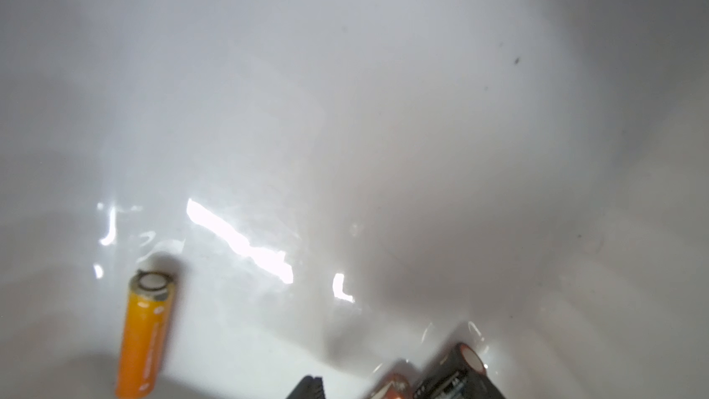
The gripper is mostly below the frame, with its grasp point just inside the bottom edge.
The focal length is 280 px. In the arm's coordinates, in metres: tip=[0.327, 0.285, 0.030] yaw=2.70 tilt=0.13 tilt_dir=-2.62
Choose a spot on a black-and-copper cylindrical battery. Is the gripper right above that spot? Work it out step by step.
Black-and-copper cylindrical battery: at (439, 392)
Spot straight below the gripper: (395, 362)
Error right in the picture: about 0.016 m
Error up in the picture: about -0.010 m
Picture right, in the arm's axes = (cos(yaw), sin(yaw)) = (cos(2.70), sin(2.70)) = (-0.904, 0.427)
Picture up, in the arm's axes = (-sin(yaw), cos(yaw)) = (-0.427, -0.904)
Move = error right * picture right + error up * picture up = 0.016 * (-0.904, 0.427) + (-0.010) * (-0.427, -0.904) = (-0.010, 0.016) m
Goal = tip + move = (0.327, 0.285) + (-0.010, 0.016) = (0.317, 0.301) m
Length of the move = sqrt((-0.010)^2 + 0.016^2) = 0.019 m
Lined up (within 0.02 m)? 0.019 < 0.02, so yes
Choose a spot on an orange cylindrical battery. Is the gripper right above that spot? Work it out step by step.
Orange cylindrical battery: at (152, 287)
Spot straight below the gripper: (395, 362)
Error right in the picture: about -0.074 m
Error up in the picture: about 0.036 m
Picture right, in the arm's axes = (cos(yaw), sin(yaw)) = (cos(2.70), sin(2.70)) = (-0.904, 0.427)
Picture up, in the arm's axes = (-sin(yaw), cos(yaw)) = (-0.427, -0.904)
Move = error right * picture right + error up * picture up = -0.074 * (-0.904, 0.427) + 0.036 * (-0.427, -0.904) = (0.052, -0.064) m
Goal = tip + move = (0.327, 0.285) + (0.052, -0.064) = (0.379, 0.221) m
Length of the move = sqrt(0.052^2 + (-0.064)^2) = 0.082 m
Lined up (within 0.02 m)? 0.082 >= 0.02, so no
